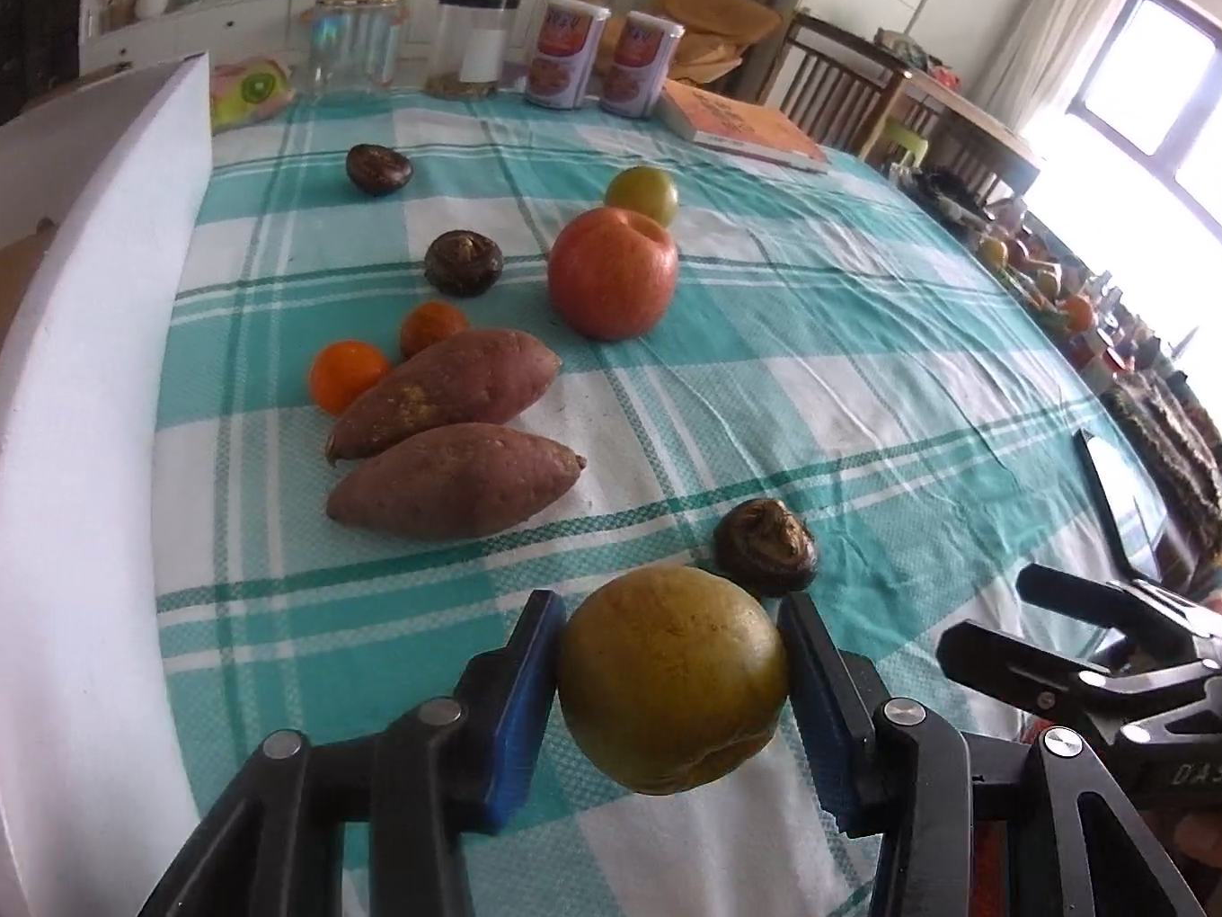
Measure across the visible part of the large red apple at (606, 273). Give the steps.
Physical size ≈ 6.2 cm
Endpoints: (548, 261), (674, 287)
Apparent size = √((674 - 548)² + (287 - 261)²) = 129 px
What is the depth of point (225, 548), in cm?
14.8
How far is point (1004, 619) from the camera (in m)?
0.250
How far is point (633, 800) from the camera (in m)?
0.150
